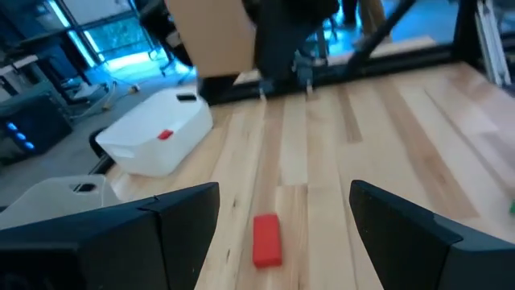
Question: Check whether the camera can see a red block. Yes or no?
Answer: yes

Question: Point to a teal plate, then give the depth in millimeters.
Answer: not visible

